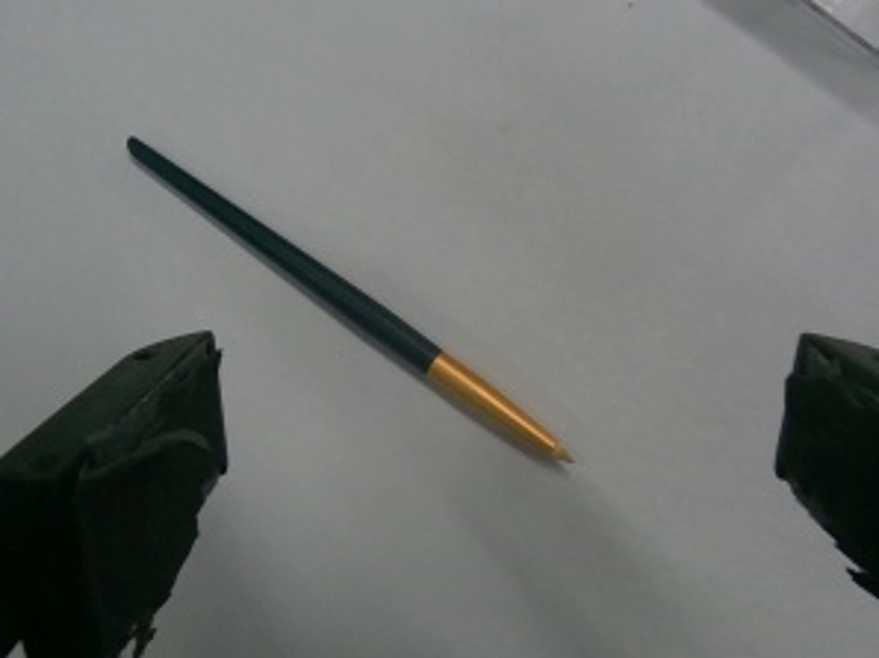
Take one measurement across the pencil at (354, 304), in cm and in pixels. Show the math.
Real size ≈ 15.0 cm
Endpoints: (130, 136), (565, 462)
Size in the image = √((565 − 130)² + (462 − 136)²) = 544 px
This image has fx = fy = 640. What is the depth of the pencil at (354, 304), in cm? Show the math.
Depth = focal length × real size / size in the image = 640 × 15.0 / 544 = 17.6 cm
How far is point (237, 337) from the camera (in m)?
0.167
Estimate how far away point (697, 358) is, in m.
0.165
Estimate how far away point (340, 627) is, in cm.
14.5
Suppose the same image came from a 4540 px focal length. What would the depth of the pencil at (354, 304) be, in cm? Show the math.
Depth = focal length × real size / size in the image = 4540 × 15.0 / 544 = 125.2 cm
